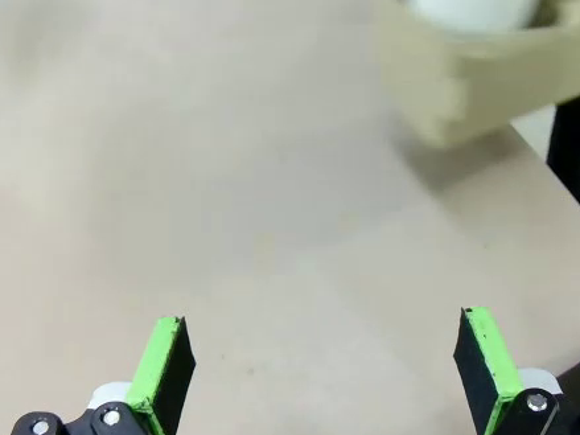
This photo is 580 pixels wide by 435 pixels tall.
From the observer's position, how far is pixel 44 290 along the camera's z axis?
430mm

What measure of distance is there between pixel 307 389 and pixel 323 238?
0.125 m

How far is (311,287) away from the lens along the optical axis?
0.383 m

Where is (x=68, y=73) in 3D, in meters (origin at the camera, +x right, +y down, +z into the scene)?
(-0.303, -0.194, 0.590)

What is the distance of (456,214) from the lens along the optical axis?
388 mm

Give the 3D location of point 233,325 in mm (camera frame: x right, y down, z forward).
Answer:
(-45, 87, 379)

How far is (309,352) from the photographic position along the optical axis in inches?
14.04

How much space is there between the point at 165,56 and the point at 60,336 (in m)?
0.351

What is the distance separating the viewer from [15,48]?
0.665 metres

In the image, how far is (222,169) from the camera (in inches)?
17.92

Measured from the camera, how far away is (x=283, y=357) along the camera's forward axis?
14.10 inches

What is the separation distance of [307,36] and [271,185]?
0.204 metres

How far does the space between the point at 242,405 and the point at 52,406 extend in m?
0.178

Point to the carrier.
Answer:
[507, 72]

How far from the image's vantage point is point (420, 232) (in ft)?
1.271

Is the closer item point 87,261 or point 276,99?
point 87,261

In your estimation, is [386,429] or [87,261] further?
[87,261]

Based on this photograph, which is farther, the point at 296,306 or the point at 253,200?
the point at 253,200
